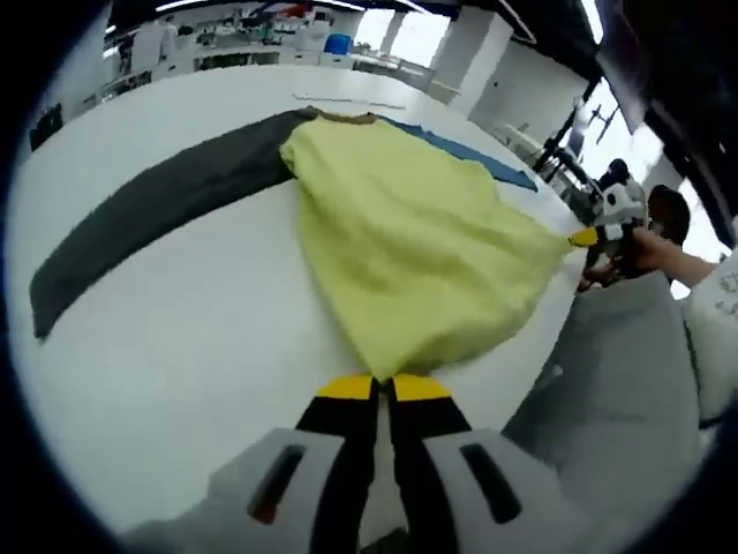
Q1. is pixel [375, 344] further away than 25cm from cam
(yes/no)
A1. No.

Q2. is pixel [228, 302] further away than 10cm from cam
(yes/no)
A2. Yes.

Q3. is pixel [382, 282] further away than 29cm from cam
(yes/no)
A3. No.

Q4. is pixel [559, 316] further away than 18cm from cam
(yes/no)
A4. Yes.

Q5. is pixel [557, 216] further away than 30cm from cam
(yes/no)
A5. Yes.

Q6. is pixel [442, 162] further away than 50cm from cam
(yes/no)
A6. No.

